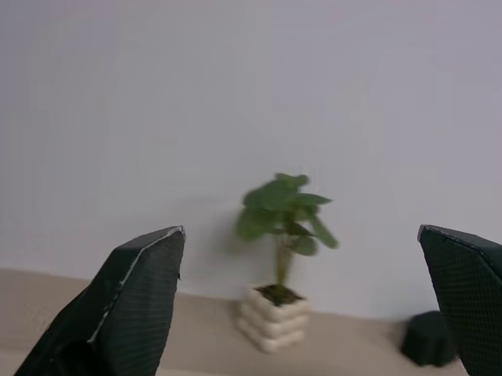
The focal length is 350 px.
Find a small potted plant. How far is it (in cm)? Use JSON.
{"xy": [282, 211], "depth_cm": 51.3}
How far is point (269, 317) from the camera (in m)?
0.54
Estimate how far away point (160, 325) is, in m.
0.08
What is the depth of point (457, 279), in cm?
8.3
